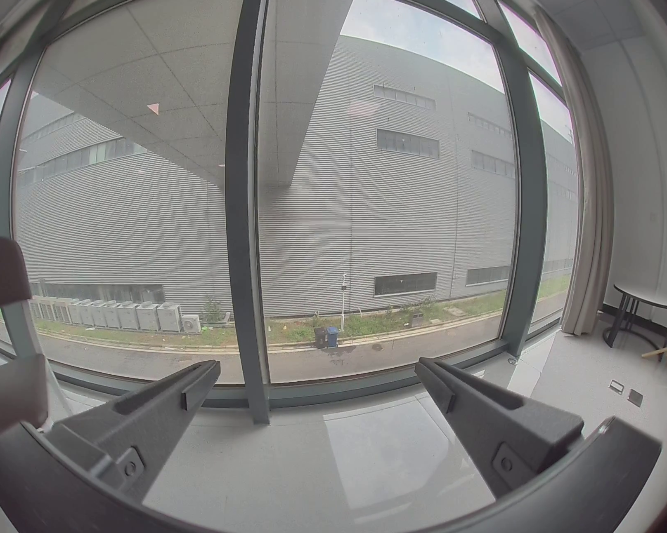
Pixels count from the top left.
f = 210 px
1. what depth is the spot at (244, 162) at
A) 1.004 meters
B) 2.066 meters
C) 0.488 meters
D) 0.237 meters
C)
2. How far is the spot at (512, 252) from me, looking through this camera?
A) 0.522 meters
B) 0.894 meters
B)
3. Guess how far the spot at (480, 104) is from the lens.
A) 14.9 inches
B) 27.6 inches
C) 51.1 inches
B)
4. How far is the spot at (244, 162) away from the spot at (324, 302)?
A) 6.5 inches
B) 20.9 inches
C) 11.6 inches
B)
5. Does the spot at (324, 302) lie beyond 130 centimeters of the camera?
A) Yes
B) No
B)
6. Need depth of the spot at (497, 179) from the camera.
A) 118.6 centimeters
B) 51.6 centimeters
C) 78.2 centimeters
C)
